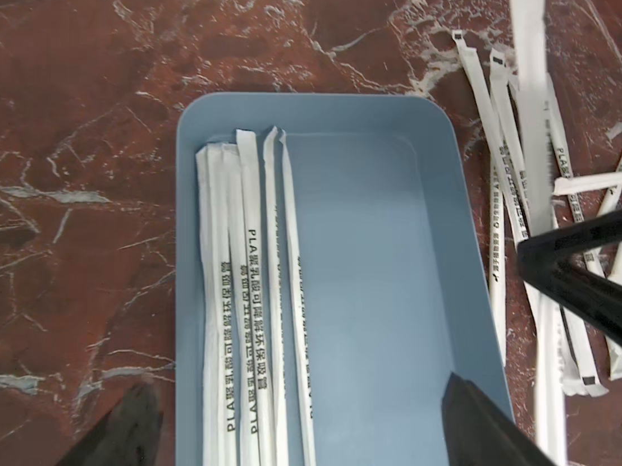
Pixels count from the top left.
distance, fingertips to the tray at (394,275) (inches): 7
